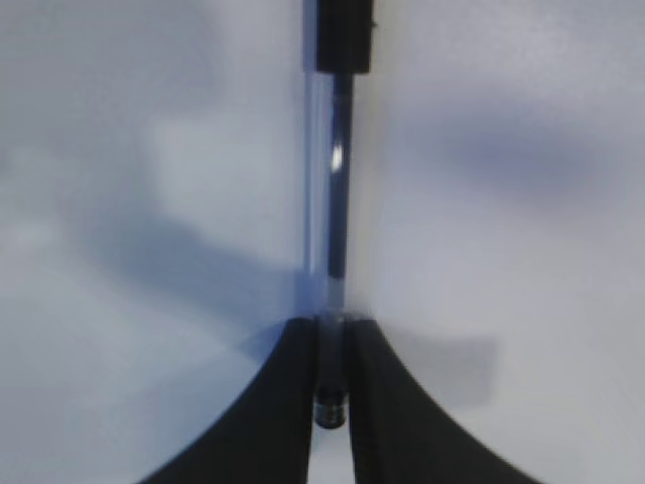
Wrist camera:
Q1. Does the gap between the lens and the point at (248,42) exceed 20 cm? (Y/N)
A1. N.

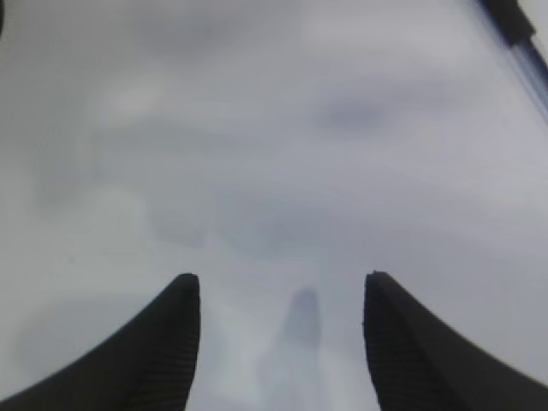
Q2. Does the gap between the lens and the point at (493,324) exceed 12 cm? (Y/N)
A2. Y.

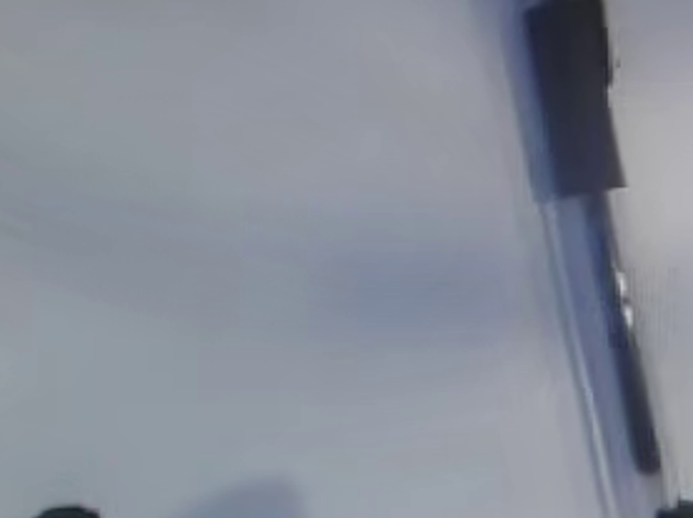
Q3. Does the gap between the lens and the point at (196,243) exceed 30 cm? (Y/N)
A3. N.

